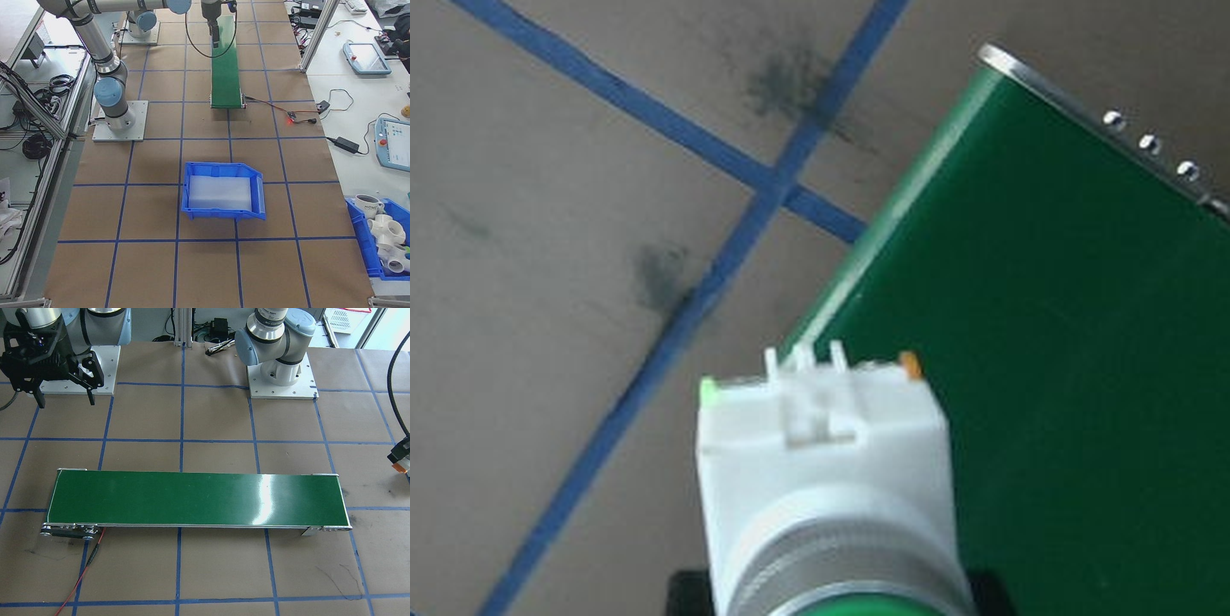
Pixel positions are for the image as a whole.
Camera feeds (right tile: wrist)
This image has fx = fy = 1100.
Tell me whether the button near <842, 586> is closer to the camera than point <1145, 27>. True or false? true
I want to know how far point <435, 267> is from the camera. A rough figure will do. 17 inches
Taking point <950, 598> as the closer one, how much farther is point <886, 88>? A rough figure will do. 11 inches
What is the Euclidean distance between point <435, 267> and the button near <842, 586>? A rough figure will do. 14 inches
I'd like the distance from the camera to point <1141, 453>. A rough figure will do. 14 inches
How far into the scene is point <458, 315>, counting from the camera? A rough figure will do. 17 inches
